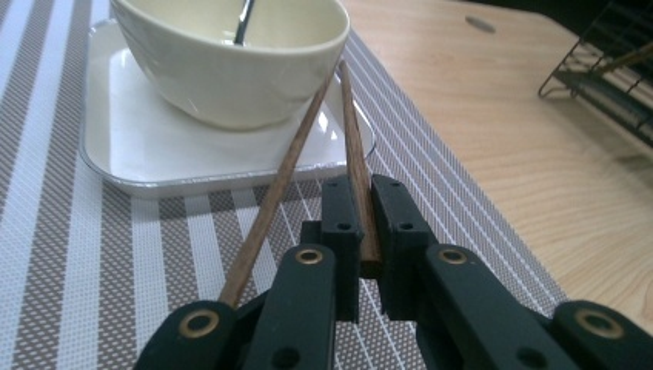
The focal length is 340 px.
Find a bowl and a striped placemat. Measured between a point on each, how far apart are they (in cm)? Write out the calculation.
Bowl: at (241, 87), depth ≈ 15.4 cm
Striped placemat: at (111, 258), depth ≈ 13.5 cm
Gap across the image ≈ 8.9 cm
Depth gap = 15.4 − 13.5 = 1.9 cm
Distance = √(gap across the image² + depth gap²) = √(8.9² + 1.9²) = 9.1 cm
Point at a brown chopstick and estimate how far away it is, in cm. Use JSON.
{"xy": [368, 270], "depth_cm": 8.4}
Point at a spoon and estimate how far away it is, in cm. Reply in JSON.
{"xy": [241, 26], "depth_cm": 20.5}
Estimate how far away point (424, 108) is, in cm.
28.2
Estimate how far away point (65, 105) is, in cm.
18.1
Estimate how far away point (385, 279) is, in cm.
8.0
